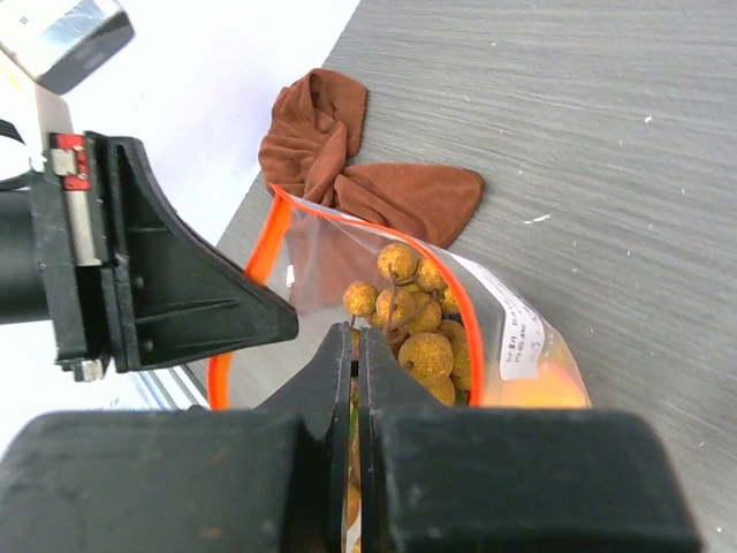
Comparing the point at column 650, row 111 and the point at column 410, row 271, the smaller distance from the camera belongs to the point at column 410, row 271.
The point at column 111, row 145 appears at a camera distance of 17 cm.
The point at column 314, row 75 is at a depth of 62 cm.
